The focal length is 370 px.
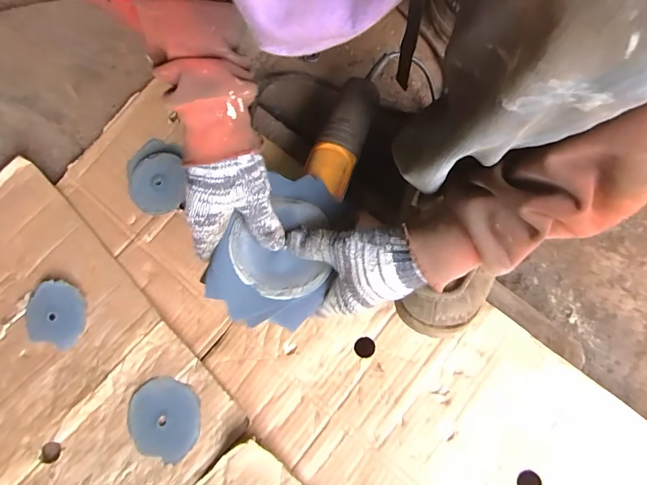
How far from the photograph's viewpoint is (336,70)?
1.860 ft

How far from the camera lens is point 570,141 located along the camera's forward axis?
0.729 ft

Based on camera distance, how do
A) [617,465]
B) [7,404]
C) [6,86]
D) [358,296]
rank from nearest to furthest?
[358,296] → [617,465] → [7,404] → [6,86]

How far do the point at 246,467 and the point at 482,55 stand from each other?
0.443 metres

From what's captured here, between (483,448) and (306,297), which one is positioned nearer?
(306,297)

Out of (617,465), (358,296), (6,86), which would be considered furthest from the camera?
(6,86)

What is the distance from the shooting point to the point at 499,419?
41.4cm

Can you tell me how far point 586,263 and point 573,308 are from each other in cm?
6.0

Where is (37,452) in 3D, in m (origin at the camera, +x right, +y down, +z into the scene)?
(-0.331, 0.244, 0.432)

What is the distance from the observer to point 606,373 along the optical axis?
44.7 centimetres

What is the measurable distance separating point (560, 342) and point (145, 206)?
1.790 feet

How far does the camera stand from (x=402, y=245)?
0.330 meters

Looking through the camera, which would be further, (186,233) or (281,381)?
(186,233)

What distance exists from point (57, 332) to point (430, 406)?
0.461 m

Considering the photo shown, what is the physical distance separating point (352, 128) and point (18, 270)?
0.477 m

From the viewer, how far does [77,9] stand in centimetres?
58.9

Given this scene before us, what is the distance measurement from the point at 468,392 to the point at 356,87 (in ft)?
1.268

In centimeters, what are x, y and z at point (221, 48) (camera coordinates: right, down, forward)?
(-8.4, -16.0, 30.8)

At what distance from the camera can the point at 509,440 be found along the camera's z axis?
0.407 m

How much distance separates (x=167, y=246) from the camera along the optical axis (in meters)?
0.498

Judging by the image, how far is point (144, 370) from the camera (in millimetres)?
451

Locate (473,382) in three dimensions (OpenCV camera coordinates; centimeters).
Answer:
(17.1, 16.0, 42.5)

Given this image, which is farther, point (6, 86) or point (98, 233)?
point (6, 86)
